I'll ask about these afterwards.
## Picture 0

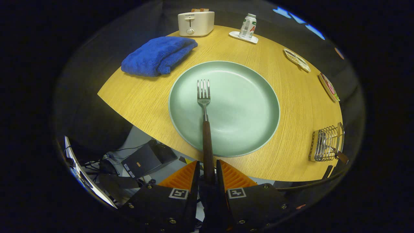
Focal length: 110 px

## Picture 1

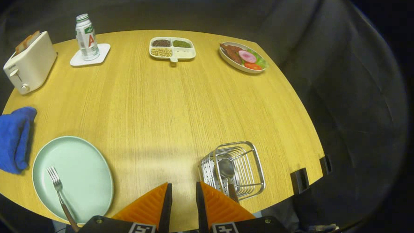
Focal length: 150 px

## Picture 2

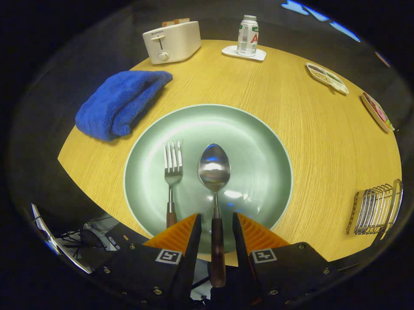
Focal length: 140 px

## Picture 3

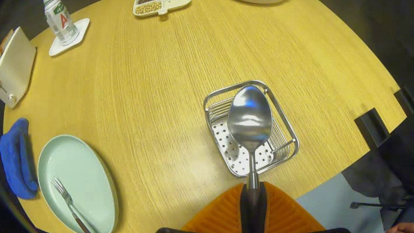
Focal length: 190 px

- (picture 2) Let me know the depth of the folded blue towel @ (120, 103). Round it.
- about 0.16 m
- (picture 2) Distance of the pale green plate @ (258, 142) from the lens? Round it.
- about 0.17 m
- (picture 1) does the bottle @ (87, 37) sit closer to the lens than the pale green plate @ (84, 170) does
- no
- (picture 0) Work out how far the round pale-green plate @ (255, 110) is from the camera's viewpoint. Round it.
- about 0.18 m
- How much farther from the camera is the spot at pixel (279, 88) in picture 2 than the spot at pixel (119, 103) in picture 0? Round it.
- 0.06 m
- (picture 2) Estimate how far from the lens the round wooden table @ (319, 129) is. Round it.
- about 0.19 m
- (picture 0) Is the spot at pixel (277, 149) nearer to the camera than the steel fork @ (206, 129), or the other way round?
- the steel fork @ (206, 129)
